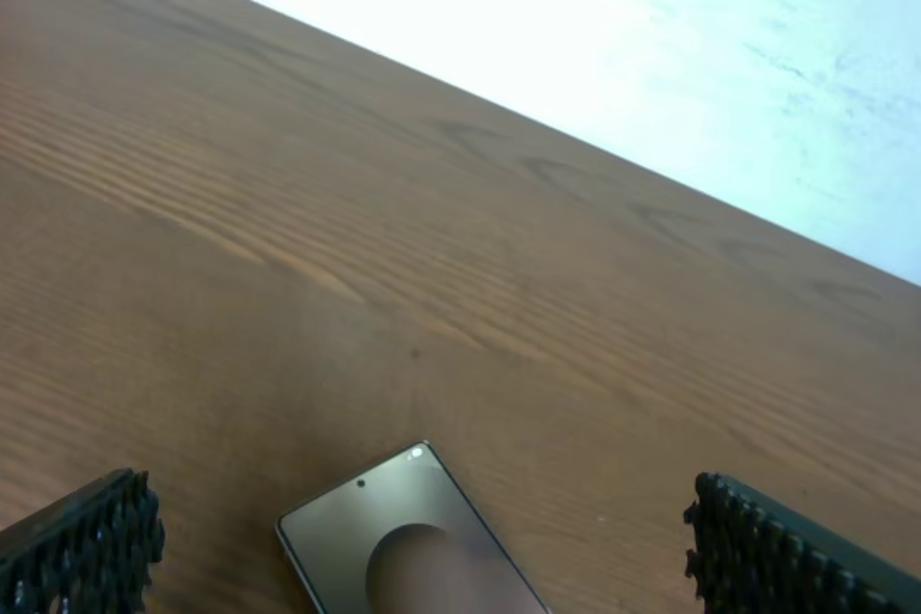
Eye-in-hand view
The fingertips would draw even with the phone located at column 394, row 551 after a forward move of 8.5 cm.
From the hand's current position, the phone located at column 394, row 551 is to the left.
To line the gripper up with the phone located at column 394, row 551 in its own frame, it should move 1.6 cm to the left and 11.4 cm down.
